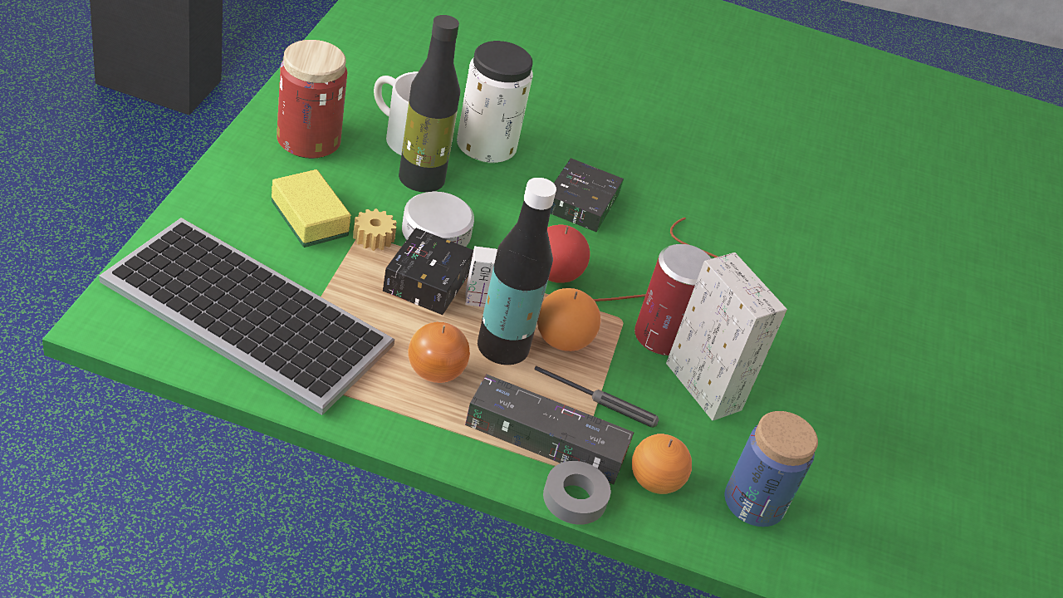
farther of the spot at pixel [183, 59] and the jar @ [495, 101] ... spot at pixel [183, 59]
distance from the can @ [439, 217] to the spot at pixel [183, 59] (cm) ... 151
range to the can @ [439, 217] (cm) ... 151
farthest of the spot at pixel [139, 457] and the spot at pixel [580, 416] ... spot at pixel [139, 457]
